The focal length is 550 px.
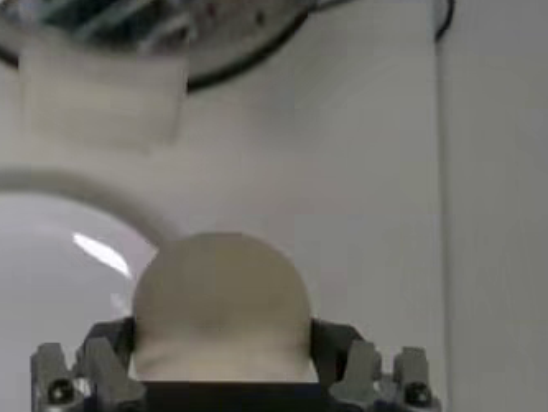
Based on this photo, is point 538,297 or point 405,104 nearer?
point 538,297

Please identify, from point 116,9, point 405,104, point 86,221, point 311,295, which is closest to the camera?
point 116,9

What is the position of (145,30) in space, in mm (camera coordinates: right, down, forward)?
(-81, -110, 335)

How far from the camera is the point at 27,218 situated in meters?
0.411

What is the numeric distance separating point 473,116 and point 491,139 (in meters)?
0.034

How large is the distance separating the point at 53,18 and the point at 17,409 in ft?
0.973

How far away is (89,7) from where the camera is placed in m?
0.325

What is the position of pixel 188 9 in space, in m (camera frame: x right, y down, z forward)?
(-0.055, -0.126, 0.347)

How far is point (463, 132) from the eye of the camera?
0.539 meters

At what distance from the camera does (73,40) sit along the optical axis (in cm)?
26.3

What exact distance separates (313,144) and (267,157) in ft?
0.156

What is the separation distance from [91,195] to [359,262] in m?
0.251

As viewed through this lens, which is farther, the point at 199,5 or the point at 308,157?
the point at 308,157

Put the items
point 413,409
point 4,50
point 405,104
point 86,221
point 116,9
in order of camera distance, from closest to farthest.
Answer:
point 413,409, point 4,50, point 116,9, point 86,221, point 405,104

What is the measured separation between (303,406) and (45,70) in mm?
204

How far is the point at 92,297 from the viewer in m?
0.433

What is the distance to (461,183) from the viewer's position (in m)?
0.537

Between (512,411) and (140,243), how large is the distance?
0.322 m

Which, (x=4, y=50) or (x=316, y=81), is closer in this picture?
(x=4, y=50)

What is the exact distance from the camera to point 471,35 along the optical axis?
53.6 centimetres

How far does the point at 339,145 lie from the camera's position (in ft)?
1.742

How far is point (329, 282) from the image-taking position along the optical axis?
0.509 m

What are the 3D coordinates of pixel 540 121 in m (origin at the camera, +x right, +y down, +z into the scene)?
(0.203, -0.065, 0.452)
